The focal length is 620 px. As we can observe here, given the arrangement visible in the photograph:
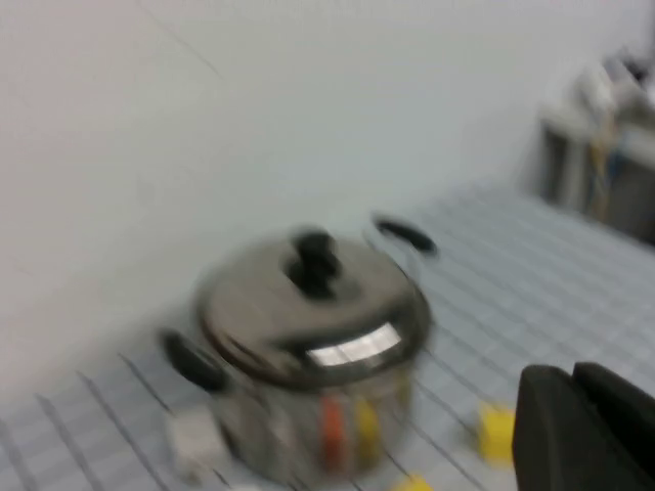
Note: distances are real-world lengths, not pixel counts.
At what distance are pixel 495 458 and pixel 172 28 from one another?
526 millimetres

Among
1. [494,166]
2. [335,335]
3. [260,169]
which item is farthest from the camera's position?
[494,166]

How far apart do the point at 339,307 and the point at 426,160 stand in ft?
1.543

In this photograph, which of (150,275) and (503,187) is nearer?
(150,275)

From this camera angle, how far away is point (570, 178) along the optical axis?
47.61 inches

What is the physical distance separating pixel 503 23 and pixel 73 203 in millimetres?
689

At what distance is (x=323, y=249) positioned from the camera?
1.839 ft

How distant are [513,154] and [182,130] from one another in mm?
672

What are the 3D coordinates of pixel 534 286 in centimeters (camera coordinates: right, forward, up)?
(29.1, 85.5, -4.6)

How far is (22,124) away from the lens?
556 millimetres

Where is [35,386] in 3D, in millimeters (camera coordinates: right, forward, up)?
(-308, 667, -142)

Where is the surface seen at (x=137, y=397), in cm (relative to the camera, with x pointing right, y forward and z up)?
(-19.7, 66.0, -15.3)

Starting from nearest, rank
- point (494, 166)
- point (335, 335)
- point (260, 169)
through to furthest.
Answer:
point (335, 335)
point (260, 169)
point (494, 166)

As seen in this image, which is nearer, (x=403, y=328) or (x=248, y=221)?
(x=403, y=328)

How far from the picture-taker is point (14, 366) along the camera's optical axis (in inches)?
25.39

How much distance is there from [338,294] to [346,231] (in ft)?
1.101

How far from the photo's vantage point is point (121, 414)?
638 mm

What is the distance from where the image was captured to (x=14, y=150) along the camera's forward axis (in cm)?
56.1

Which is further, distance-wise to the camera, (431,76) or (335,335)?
(431,76)

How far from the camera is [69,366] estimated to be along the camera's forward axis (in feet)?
2.255

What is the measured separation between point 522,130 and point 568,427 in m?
1.099

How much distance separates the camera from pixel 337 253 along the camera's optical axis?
634 mm

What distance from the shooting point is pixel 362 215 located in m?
0.908
